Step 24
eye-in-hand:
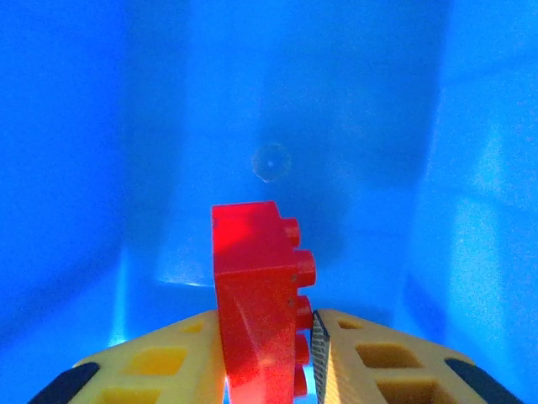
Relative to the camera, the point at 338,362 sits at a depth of 2.5 inches.
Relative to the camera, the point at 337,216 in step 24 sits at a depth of 5.5 inches.
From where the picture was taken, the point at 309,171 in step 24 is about 5.4 inches away.
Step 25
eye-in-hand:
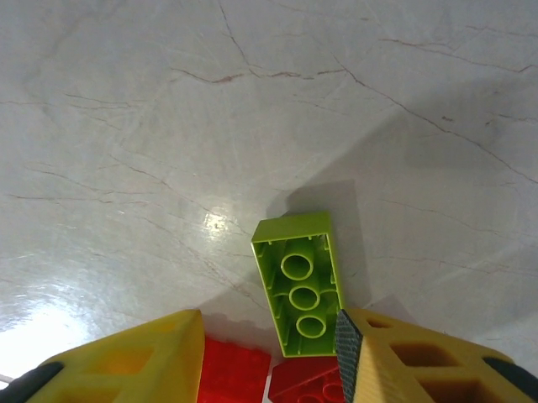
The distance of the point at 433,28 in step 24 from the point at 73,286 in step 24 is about 6.5 inches.
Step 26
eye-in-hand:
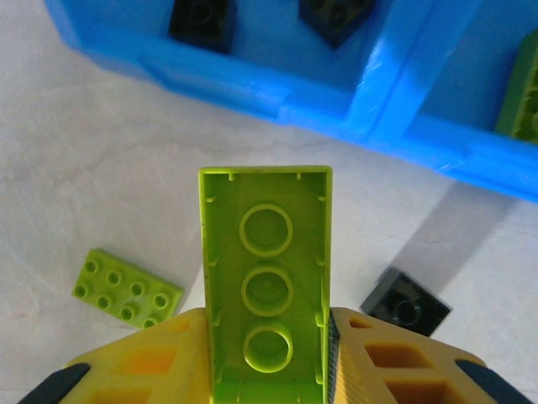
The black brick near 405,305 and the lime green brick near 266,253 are 4.8 inches apart.
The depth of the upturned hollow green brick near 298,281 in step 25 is 5.6 inches.
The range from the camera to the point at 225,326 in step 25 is 7.3 inches.
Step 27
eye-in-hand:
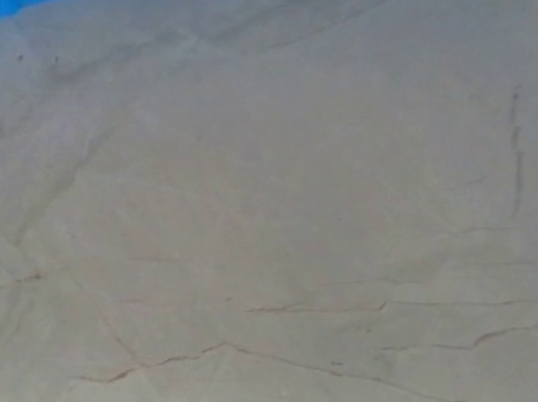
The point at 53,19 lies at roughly 9.5 inches from the camera.
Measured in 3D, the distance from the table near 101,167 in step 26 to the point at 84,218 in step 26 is 1.4 inches.
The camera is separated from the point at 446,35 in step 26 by 4.1 inches.
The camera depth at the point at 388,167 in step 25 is 5.3 inches.
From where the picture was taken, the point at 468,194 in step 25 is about 5.2 inches away.
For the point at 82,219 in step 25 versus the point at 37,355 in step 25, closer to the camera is the point at 82,219 in step 25.
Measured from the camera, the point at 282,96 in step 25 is 5.2 inches away.
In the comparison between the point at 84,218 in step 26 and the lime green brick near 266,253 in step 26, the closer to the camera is the lime green brick near 266,253 in step 26.
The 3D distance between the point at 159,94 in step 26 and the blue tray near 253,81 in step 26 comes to 3.5 inches.
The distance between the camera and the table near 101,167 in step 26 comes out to 8.4 inches.
